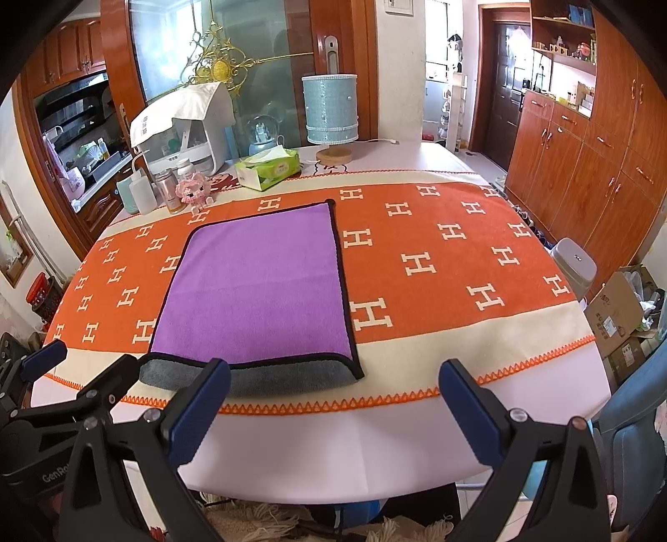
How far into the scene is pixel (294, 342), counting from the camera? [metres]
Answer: 0.298
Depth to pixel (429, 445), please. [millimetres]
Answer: 212
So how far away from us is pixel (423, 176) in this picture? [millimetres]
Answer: 562
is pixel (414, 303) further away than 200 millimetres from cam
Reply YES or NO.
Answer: YES
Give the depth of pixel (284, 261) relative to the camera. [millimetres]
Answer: 388
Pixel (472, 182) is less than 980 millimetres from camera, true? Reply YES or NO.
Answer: YES
